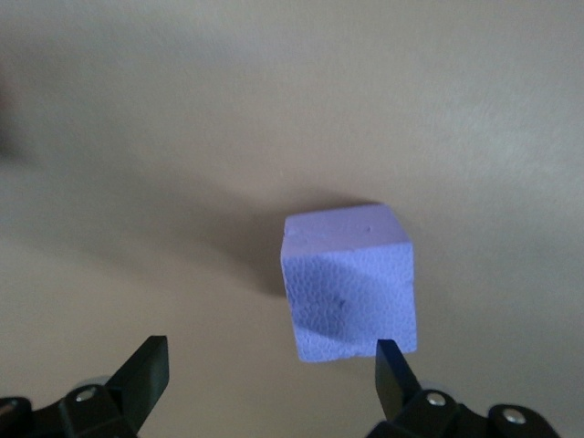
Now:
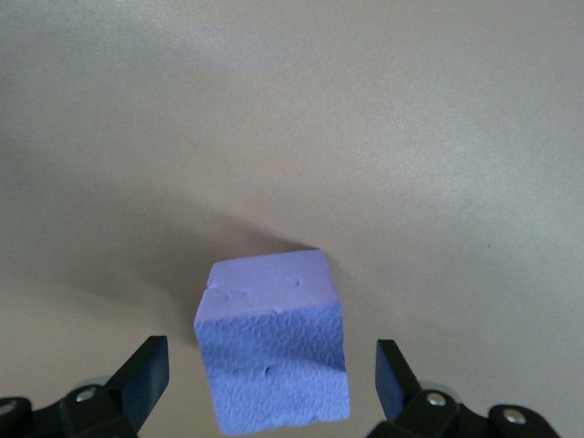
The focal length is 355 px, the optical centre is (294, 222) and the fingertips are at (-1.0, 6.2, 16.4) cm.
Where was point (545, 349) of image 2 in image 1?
out of view
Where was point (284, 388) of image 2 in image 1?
[357, 320]
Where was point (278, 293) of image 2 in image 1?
[352, 237]
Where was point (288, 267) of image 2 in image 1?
[358, 218]
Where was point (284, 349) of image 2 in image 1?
[359, 284]
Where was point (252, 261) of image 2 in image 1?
[323, 214]
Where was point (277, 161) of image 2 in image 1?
[345, 122]
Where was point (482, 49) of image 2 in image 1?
out of view
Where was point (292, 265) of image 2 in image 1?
[361, 216]
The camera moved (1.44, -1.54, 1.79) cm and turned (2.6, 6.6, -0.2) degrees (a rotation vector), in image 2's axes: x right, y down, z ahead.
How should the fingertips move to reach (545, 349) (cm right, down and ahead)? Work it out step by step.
Match in image 1: out of view, so can't triangulate
Depth ≈ 22.3 cm
Right of the camera ≈ 15.9 cm
Down from the camera ≈ 8.1 cm
From the fingertips = (right, down, depth) - fingertips = (15.9, 8.1, 22.3) - (-1.0, 6.2, 16.4) = (16.9, 1.9, 5.9) cm
Between the fingers? no
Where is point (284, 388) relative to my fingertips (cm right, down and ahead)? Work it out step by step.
Match in image 1: (357, 320)
Lens distortion: small
With the camera's turn undone = (357, 320) rotated by (-2.6, -6.6, 0.2) degrees = (316, 336)
Parallax in y = 336 - 388 = -52 px
Pixels from centre = 336 - 222 = 114 px
Depth = (focal length × move down - pixels from centre × move ahead) / parallax = (355 × (-1.54) - 114 × 1.79) / (-52) = (-546.7 - 204.06) / (-52) = -750.76 / (-52) = 14.4 cm
Right of the camera = (x - centre x) × depth / focal length = (284 - 294) × 14.4 / 355 = -0.4 cm
Down from the camera = (y - centre y) × depth / focal length = (388 - 222) × 14.4 / 355 = 6.7 cm
From the fingertips = (right, down, depth) - fingertips = (-0.4, 6.7, 14.4) - (-1.0, 6.2, 16.4) = (0.6, 0.5, -2.0) cm
Between the fingers? yes
